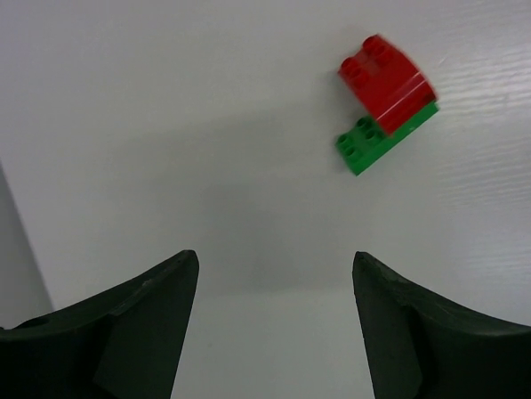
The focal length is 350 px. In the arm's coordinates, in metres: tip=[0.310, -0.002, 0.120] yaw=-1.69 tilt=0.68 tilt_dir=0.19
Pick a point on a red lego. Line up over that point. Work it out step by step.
Red lego: pixel (384, 78)
Going straight down, the gripper lands at: (318, 202)
Offset right in the image: about 0.043 m
Offset up in the image: about 0.079 m
Image right, in the arm's axes = (cos(yaw), sin(yaw)) = (cos(-1.69), sin(-1.69)) = (-0.119, -0.993)
Image up, in the arm's axes = (-sin(yaw), cos(yaw)) = (0.993, -0.119)
Move = offset right * image right + offset up * image up = 0.043 * (-0.119, -0.993) + 0.079 * (0.993, -0.119) = (0.073, -0.052) m
Target = tip + move = (0.310, -0.002) + (0.073, -0.052) = (0.383, -0.054) m
Length of the move = sqrt(0.073^2 + (-0.052)^2) = 0.090 m
Lined up before moving (within 0.02 m)? 0.090 >= 0.02, so no
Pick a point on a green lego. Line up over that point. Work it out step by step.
Green lego: pixel (381, 142)
Going straight down, the gripper lands at: (318, 202)
Offset right in the image: about 0.043 m
Offset up in the image: about 0.045 m
Image right, in the arm's axes = (cos(yaw), sin(yaw)) = (cos(-1.69), sin(-1.69)) = (-0.119, -0.993)
Image up, in the arm's axes = (-sin(yaw), cos(yaw)) = (0.993, -0.119)
Move = offset right * image right + offset up * image up = 0.043 * (-0.119, -0.993) + 0.045 * (0.993, -0.119) = (0.040, -0.048) m
Target = tip + move = (0.310, -0.002) + (0.040, -0.048) = (0.350, -0.050) m
Length of the move = sqrt(0.040^2 + (-0.048)^2) = 0.062 m
Lined up before moving (within 0.02 m)? 0.062 >= 0.02, so no
